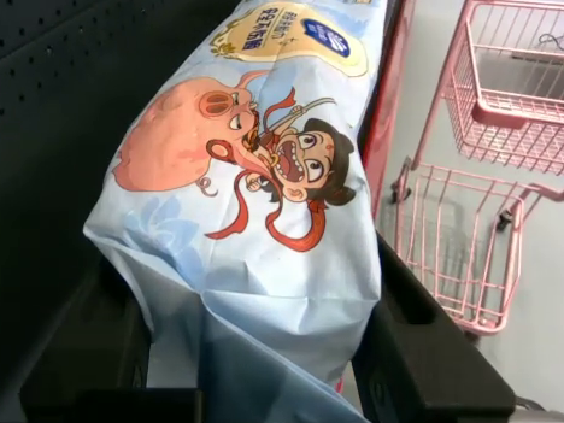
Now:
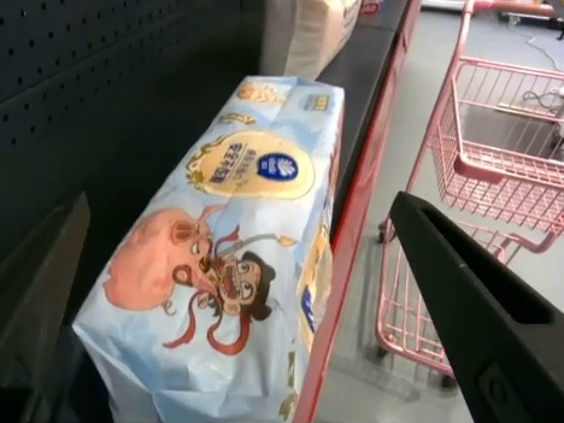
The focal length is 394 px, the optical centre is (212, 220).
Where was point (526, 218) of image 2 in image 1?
[550, 164]
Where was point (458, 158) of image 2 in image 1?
[476, 105]
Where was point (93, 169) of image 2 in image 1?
[89, 135]
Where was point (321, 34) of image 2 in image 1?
out of view
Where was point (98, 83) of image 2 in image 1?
[87, 45]
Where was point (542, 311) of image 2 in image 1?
on the gripper
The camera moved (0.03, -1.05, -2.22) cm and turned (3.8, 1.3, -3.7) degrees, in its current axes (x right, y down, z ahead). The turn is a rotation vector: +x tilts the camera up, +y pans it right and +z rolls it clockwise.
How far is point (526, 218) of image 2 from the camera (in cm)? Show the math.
Match in image 1: (550, 164)
Lens distortion: small
Without the rotation = (550, 164) rotated by (-3.8, -1.3, 3.7) degrees = (535, 212)
Disparity in x = 535 − 526 = 9 px, too small to triangulate
Depth by eye ≈ 73.6 cm
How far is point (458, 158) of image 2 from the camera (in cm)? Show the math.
Match in image 1: (476, 105)
Lens distortion: small
Without the rotation = (476, 105) rotated by (-3.8, -1.3, 3.7) degrees = (465, 151)
Disparity in x = 465 − 458 = 7 px, too small to triangulate
Depth by eye ≈ 71.7 cm
